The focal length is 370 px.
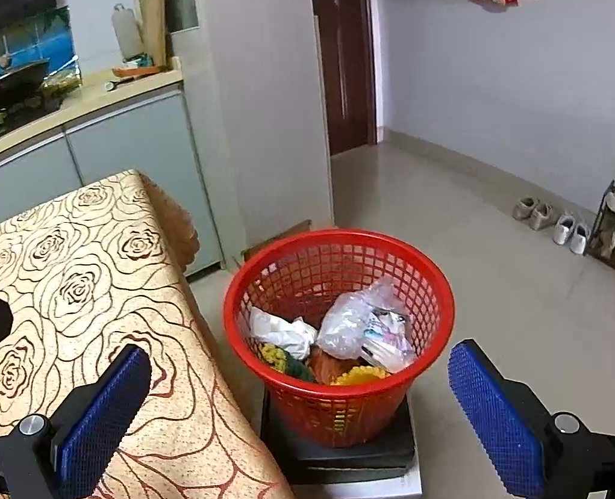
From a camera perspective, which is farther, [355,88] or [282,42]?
[355,88]

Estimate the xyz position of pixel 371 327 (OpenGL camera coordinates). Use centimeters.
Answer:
(5.1, -6.2, -29.1)

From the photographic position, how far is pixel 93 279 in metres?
0.368

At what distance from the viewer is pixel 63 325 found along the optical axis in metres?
0.311

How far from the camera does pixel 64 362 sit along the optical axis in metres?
0.272

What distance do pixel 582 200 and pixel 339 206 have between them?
1217 mm

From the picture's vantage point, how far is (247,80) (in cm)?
85.3

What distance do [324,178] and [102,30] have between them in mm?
1133

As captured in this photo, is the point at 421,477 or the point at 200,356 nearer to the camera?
the point at 200,356

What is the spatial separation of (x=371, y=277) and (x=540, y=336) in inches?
36.94

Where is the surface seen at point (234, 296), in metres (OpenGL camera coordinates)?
(-0.067, -0.043, -0.333)

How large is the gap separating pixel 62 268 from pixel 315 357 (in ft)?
1.068

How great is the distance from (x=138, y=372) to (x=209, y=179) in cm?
113.3

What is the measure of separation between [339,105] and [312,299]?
6.371 ft

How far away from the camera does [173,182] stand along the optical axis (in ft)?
3.750

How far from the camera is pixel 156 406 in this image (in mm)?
240

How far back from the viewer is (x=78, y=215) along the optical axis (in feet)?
1.652

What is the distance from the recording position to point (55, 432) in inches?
2.41

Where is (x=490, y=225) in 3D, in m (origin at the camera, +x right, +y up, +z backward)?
(0.819, 0.106, -1.522)

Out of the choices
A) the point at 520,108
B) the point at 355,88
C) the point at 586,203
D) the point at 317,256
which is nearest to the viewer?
the point at 317,256

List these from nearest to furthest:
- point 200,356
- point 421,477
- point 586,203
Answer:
1. point 200,356
2. point 421,477
3. point 586,203

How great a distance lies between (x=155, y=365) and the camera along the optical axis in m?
0.270

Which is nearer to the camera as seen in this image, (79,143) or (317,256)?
(317,256)
